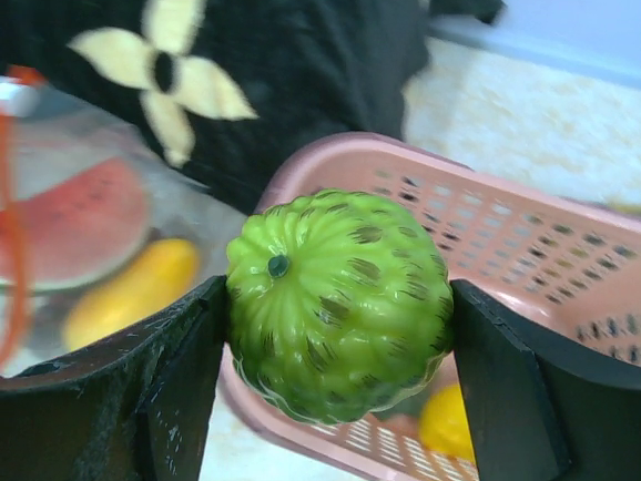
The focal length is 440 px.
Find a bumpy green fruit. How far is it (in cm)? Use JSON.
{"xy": [341, 334], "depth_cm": 11.1}
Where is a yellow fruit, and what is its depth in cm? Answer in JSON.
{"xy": [163, 272], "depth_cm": 34.6}
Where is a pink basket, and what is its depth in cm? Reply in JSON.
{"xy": [612, 280], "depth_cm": 33.0}
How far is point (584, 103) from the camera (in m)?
0.51
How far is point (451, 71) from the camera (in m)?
0.53
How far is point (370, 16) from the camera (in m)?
0.36
